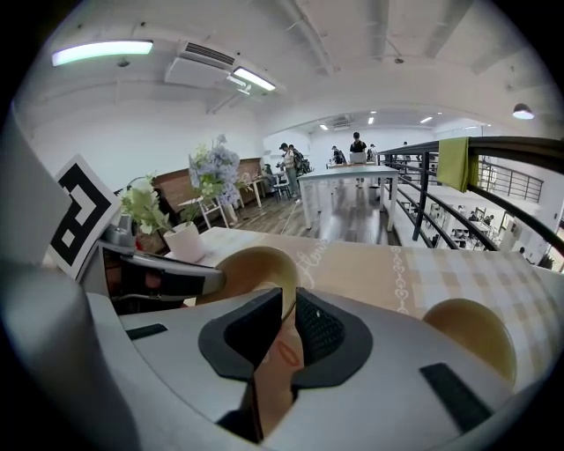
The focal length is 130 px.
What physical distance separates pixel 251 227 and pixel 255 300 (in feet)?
7.481

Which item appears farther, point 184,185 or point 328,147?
point 328,147

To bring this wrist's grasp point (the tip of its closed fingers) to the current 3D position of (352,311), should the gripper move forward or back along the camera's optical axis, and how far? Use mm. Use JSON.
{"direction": "back", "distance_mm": 43}

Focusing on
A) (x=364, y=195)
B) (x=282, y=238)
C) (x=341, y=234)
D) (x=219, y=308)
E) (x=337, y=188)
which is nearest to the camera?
(x=219, y=308)

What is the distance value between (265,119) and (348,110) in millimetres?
2357

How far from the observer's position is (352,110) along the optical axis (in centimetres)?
242.6

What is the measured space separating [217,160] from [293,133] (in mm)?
5271

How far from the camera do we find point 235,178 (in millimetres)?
243

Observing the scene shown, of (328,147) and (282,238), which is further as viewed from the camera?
(328,147)

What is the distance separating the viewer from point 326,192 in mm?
3452

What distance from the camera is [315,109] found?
275.8 centimetres

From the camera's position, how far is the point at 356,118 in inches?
133.90

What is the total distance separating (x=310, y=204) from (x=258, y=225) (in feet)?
3.875

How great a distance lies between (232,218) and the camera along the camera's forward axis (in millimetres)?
2457

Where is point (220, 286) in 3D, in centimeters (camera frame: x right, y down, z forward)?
(-7.2, 6.6, 12.4)

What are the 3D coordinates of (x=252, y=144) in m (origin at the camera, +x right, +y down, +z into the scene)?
(-1.048, -2.331, 3.457)

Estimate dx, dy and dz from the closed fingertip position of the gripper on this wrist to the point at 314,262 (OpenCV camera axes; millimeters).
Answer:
(53, 14, 124)

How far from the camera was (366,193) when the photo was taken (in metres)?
2.810

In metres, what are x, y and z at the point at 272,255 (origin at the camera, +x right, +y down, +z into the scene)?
(-0.018, 0.035, 0.147)

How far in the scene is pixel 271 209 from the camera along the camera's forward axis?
117.55 inches

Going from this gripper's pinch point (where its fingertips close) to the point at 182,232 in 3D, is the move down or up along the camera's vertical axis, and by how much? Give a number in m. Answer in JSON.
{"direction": "up", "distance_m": 0.034}

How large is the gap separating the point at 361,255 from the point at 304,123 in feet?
13.277

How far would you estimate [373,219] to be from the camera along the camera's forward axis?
67.65 inches

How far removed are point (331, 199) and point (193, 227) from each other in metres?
2.899

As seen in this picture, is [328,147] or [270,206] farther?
[328,147]

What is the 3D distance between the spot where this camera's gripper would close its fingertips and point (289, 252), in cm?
16.2

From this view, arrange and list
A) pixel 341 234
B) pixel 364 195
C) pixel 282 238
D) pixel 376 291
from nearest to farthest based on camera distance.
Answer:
pixel 376 291 → pixel 282 238 → pixel 341 234 → pixel 364 195
